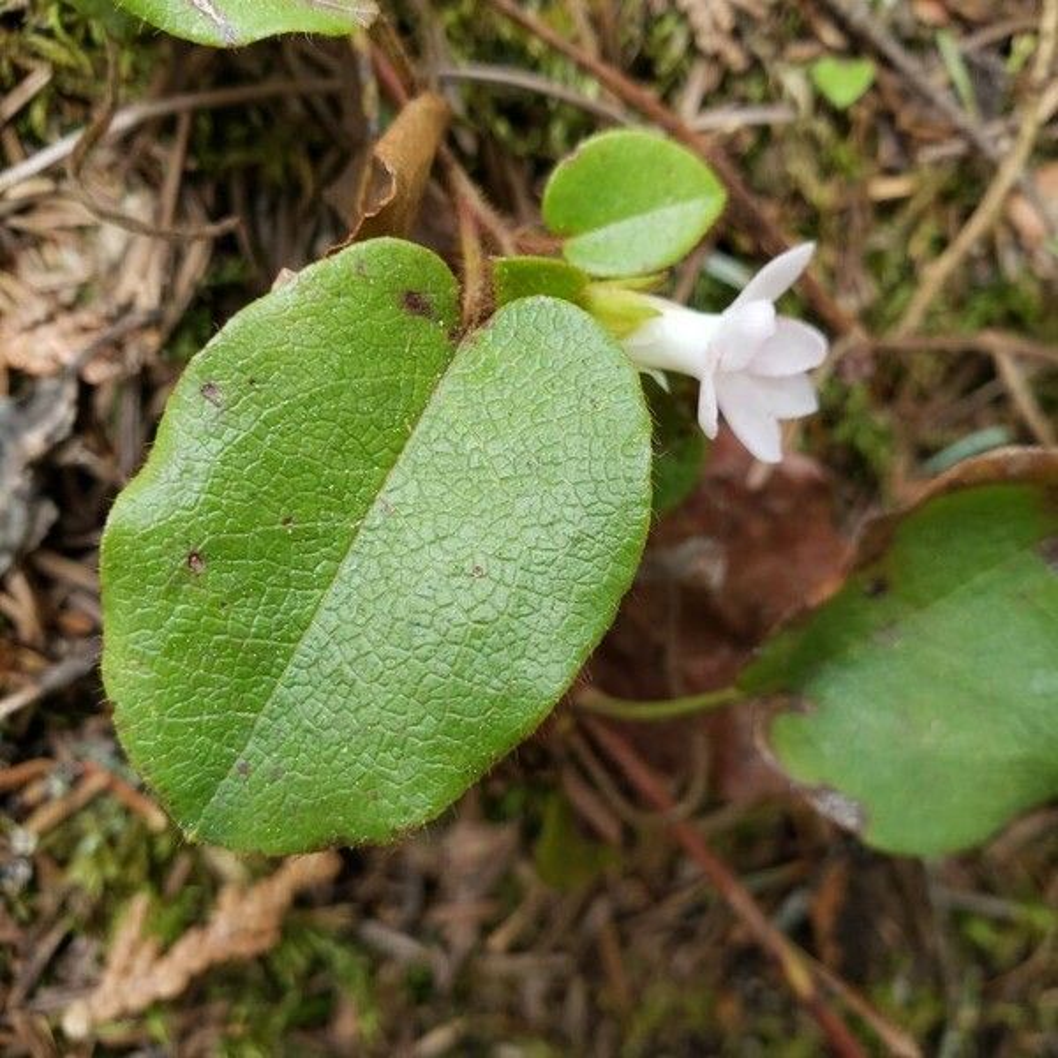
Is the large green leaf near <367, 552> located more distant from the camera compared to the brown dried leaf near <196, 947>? Nope
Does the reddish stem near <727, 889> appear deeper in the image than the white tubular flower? Yep
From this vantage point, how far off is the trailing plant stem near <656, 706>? 0.178 m
